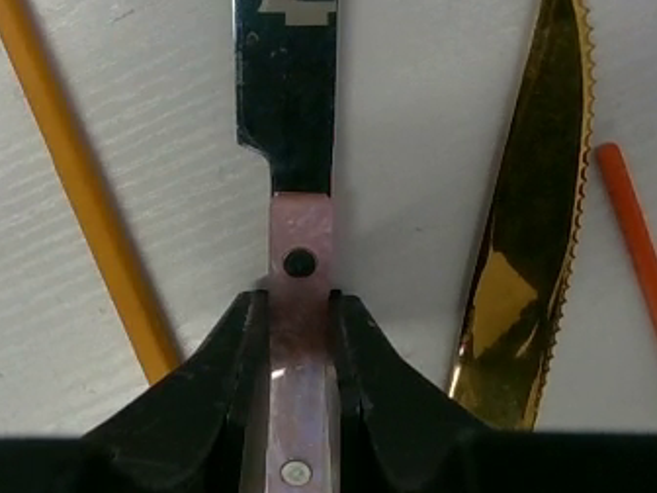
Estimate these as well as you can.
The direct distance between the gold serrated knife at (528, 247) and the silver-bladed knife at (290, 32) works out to 58 mm.
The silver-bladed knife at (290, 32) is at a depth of 128 mm.
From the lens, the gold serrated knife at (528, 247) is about 141 mm away.
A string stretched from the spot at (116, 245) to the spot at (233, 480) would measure 78 mm.
